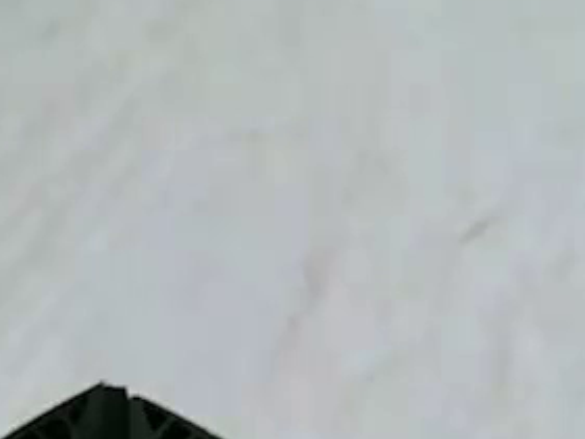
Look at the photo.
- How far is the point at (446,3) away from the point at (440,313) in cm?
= 7.2
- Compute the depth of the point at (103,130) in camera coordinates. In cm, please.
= 20.9
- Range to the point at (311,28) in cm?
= 21.5
